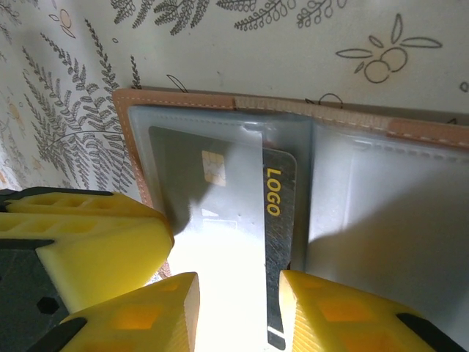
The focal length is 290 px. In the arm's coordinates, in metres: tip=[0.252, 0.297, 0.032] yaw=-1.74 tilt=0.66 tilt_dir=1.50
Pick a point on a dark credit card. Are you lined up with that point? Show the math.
Dark credit card: pixel (280, 220)
Where the gripper would land if lowered straight down: (261, 261)
Error right in the picture ≈ 0.006 m
Error up in the picture ≈ 0.021 m
Picture right, in the arm's axes = (cos(yaw), sin(yaw)) = (cos(-1.74), sin(-1.74)) = (-0.168, -0.986)
Picture up, in the arm's axes = (-sin(yaw), cos(yaw)) = (0.986, -0.168)
Move = error right × picture right + error up × picture up = 0.006 × (-0.168, -0.986) + 0.021 × (0.986, -0.168) = (0.020, -0.009) m
Target = tip + move = (0.252, 0.297) + (0.020, -0.009) = (0.272, 0.288) m
Distance to move = √(0.020² + (-0.009)²) = 0.022 m
Lined up (within 0.02 m)? 0.022 ≥ 0.02, so no
